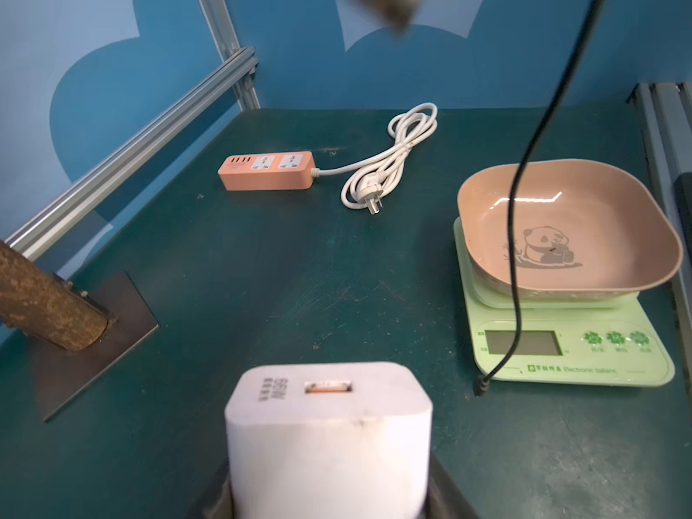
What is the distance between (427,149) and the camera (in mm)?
456

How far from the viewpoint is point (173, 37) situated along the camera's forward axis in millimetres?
519

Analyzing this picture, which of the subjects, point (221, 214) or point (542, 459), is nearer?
point (542, 459)

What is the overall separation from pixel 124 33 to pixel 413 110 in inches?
18.14

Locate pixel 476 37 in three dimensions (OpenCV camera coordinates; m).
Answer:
(0.195, -0.310, 0.477)

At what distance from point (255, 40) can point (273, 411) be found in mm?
711

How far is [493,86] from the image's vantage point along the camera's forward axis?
506mm

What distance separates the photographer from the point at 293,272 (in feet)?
1.14

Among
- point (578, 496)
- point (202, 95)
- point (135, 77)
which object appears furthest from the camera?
point (202, 95)

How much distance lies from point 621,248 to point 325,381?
11.72 inches

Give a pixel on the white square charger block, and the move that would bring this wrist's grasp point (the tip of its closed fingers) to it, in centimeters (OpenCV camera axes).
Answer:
(328, 430), offset (0.2, -2.3, -3.1)

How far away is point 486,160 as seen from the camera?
0.42 m

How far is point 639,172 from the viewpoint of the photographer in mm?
366

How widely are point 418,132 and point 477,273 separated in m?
0.25

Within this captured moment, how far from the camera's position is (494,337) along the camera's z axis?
24.6 centimetres

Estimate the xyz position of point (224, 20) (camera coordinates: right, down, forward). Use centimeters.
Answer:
(-23.6, -42.7, 57.8)

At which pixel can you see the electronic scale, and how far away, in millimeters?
[571,360], 229 millimeters

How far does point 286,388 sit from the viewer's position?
7.1 centimetres
